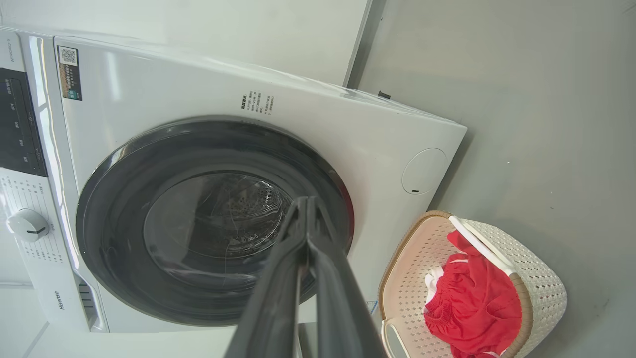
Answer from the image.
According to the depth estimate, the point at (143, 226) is 43.1 cm from the camera.
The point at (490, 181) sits 49.4 cm from the camera.
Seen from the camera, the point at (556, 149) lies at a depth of 39.0 cm.
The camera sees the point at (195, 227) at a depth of 51.8 cm.
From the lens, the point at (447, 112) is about 61.8 cm away.
